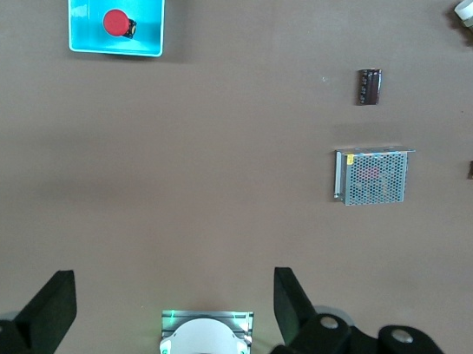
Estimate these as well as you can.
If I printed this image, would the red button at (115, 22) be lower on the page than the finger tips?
No.
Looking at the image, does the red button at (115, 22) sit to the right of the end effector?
no
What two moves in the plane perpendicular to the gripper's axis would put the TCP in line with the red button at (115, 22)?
You'd move 112mm left and 220mm up.
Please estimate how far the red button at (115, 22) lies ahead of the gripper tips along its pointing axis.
Around 353mm forward.
